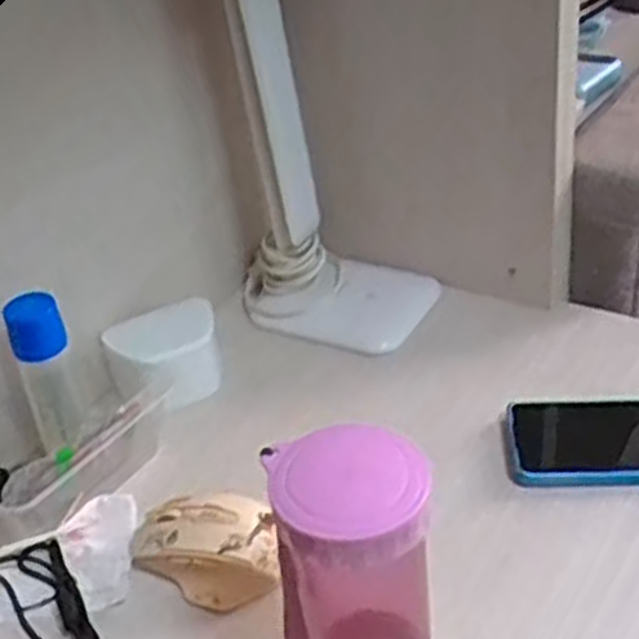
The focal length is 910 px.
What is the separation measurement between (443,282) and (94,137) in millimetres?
338

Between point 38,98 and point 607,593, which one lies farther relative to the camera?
point 38,98

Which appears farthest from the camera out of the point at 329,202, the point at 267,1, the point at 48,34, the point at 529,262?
the point at 329,202

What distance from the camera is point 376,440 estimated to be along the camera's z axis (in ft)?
1.394

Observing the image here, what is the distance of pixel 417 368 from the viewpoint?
73.7 cm

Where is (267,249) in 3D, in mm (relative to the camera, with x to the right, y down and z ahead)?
(-47, -64, 831)

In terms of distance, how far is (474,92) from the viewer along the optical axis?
2.377ft

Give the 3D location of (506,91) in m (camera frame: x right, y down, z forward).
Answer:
(0.143, -0.176, 0.702)

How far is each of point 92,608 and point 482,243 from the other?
0.433m

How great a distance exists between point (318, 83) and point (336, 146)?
6.2cm

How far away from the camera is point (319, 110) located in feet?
2.728

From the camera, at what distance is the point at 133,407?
0.642 metres

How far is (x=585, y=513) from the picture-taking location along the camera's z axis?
1.951 feet

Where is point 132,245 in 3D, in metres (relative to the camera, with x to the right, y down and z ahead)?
(-0.154, -0.061, 0.742)

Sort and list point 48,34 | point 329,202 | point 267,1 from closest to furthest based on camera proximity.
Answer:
point 48,34 → point 267,1 → point 329,202

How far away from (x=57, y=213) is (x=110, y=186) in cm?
5.3

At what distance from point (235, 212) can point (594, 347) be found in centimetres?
33.4

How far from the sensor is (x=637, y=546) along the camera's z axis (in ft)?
1.883

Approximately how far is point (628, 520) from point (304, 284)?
35.7 centimetres

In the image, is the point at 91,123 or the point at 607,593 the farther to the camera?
the point at 91,123

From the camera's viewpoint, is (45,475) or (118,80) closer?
(45,475)

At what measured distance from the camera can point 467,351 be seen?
747mm

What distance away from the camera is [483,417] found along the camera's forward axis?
687 millimetres
